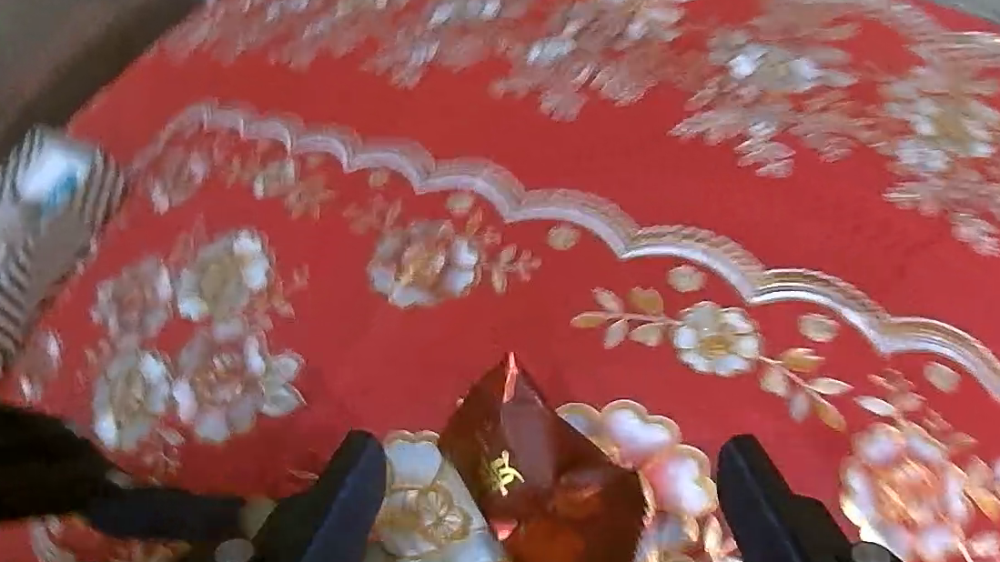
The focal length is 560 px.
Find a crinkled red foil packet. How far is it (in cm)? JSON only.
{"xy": [568, 514], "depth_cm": 13.5}
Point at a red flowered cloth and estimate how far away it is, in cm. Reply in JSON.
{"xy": [730, 189], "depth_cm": 22.4}
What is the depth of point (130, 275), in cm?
25.4
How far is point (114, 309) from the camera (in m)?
0.243
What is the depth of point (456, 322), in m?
0.208
